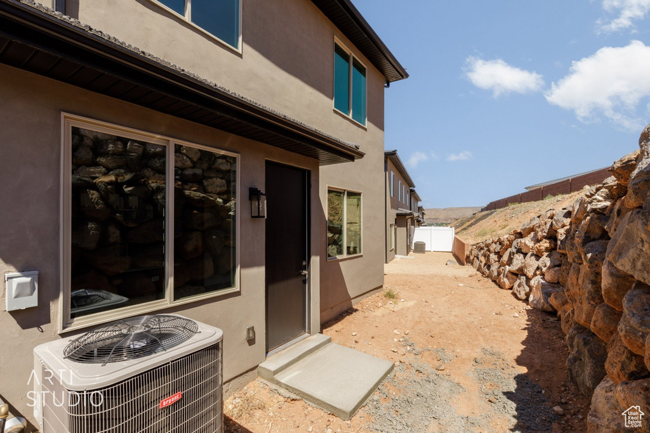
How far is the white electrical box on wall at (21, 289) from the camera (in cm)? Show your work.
Edges: (21, 272), (21, 309)
Real size ≈ 27.5 cm
Size in the image = 309 - 272 = 37 px
Focal length ≈ 290 px
Distance = focal length × real size / size in the image = 290 × 27.5 / 37 = 215.5 cm
